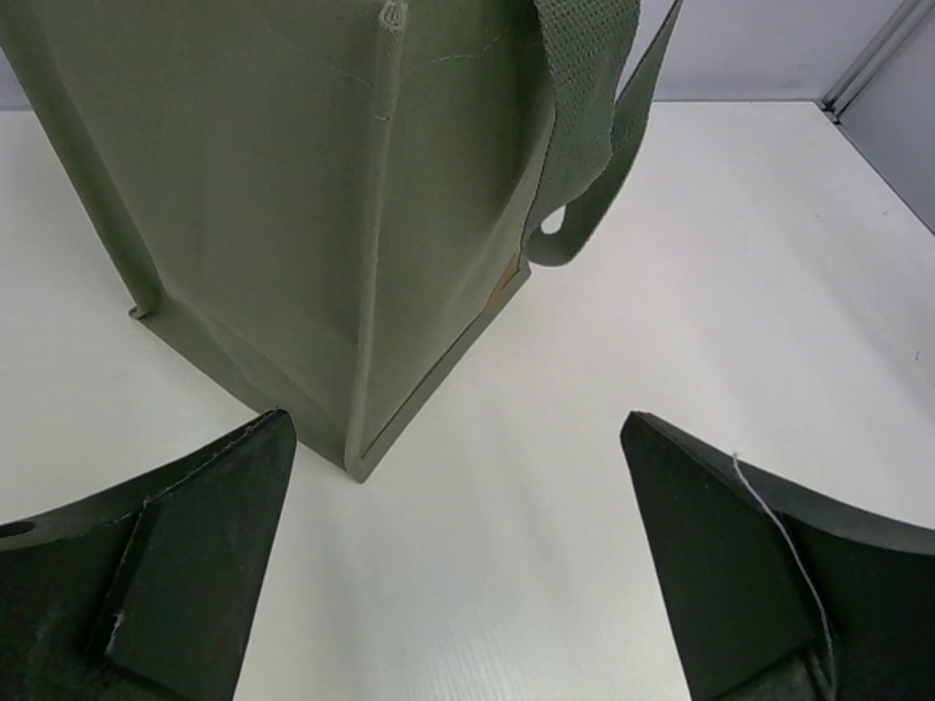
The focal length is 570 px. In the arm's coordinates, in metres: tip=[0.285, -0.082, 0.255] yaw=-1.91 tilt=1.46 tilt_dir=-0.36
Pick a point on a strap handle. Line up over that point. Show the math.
Strap handle: at (592, 132)
Where the gripper would land: (383, 604)
Error right in the image ≈ 0.045 m
Error up in the image ≈ 0.124 m
Image right, in the arm's axes = (cos(yaw), sin(yaw)) = (cos(-1.91), sin(-1.91)) = (-0.333, -0.943)
Image up, in the arm's axes = (-sin(yaw), cos(yaw)) = (0.943, -0.333)
Move = error right · image right + error up · image up = 0.045 · (-0.333, -0.943) + 0.124 · (0.943, -0.333) = (0.102, -0.084) m
Target = tip + move = (0.285, -0.082) + (0.102, -0.084) = (0.387, -0.166) m
Distance to move = √(0.102² + (-0.084)²) = 0.132 m
Lined up before the move (within 0.02 m)? 0.132 ≥ 0.02, so no
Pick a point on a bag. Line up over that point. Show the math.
Bag: at (292, 205)
Where the gripper would land: (383, 604)
Error right in the image ≈ -0.063 m
Error up in the image ≈ 0.105 m
Image right, in the arm's axes = (cos(yaw), sin(yaw)) = (cos(-1.91), sin(-1.91)) = (-0.333, -0.943)
Image up, in the arm's axes = (-sin(yaw), cos(yaw)) = (0.943, -0.333)
Move = error right · image right + error up · image up = -0.063 · (-0.333, -0.943) + 0.105 · (0.943, -0.333) = (0.120, 0.024) m
Target = tip + move = (0.285, -0.082) + (0.120, 0.024) = (0.405, -0.058) m
Distance to move = √(0.120² + 0.024²) = 0.122 m
Lined up before the move (within 0.02 m)? 0.122 ≥ 0.02, so no
